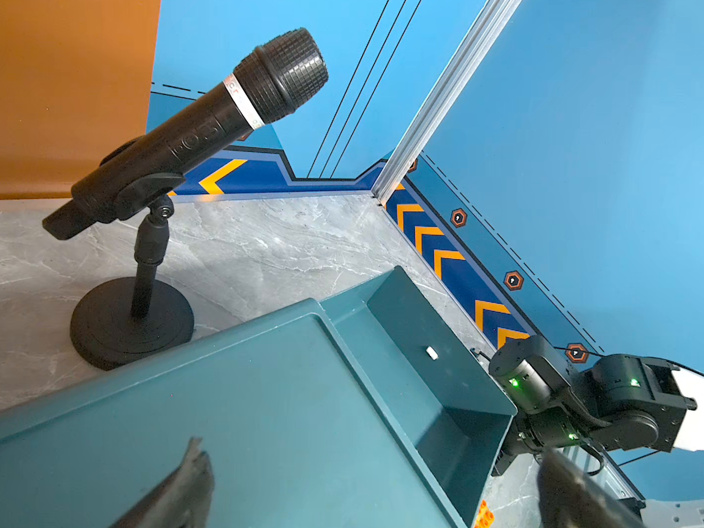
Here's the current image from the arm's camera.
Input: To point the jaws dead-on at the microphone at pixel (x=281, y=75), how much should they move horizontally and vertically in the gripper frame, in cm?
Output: left 6.7 cm, up 10.1 cm
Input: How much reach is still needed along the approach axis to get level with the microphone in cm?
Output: 20.3 cm
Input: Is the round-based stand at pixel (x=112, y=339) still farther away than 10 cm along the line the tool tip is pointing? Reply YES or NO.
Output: YES
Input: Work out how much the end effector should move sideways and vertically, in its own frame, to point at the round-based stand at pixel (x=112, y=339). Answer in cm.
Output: left 27.9 cm, down 12.2 cm
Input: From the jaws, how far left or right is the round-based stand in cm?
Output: left 27.9 cm
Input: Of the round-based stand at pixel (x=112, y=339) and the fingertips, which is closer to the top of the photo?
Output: the round-based stand at pixel (x=112, y=339)
